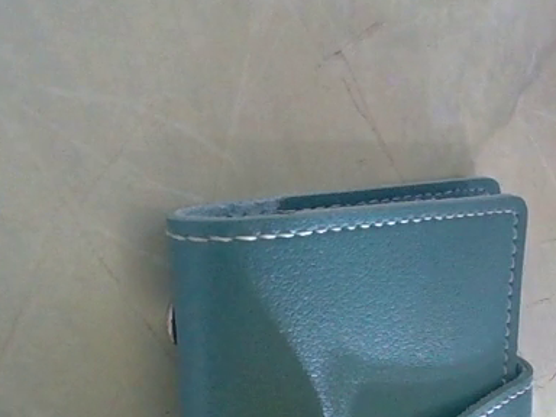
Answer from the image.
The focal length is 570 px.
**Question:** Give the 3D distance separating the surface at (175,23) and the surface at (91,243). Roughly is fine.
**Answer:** They're about 3 cm apart.

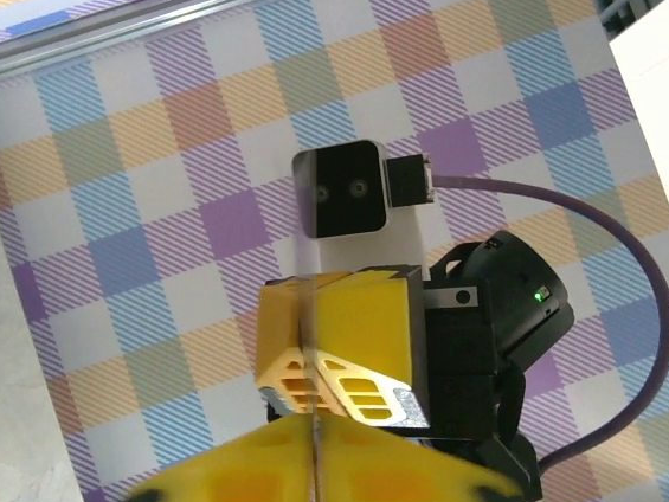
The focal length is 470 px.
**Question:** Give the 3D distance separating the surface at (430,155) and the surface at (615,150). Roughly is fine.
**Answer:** They're about 30 cm apart.

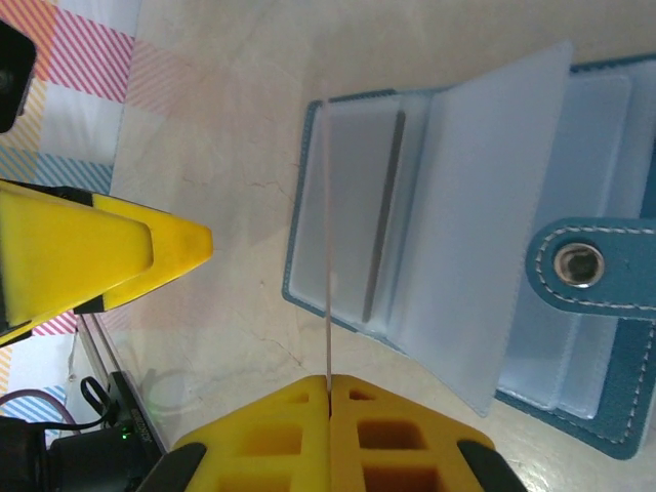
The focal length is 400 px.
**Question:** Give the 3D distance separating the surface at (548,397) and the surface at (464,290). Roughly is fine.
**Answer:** They're about 4 cm apart.

